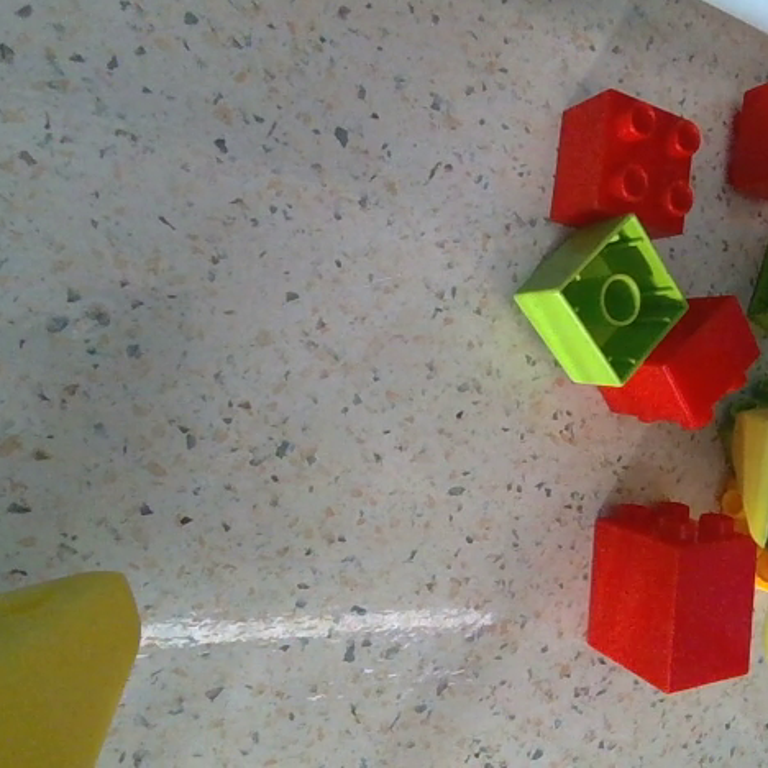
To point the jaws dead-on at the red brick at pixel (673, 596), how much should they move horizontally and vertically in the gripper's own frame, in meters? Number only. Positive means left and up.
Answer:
[-0.06, -0.05]
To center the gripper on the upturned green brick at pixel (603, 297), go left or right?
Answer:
right
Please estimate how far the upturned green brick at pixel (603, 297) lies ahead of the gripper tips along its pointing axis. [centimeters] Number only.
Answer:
8
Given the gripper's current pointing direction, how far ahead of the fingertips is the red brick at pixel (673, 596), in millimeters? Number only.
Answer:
53
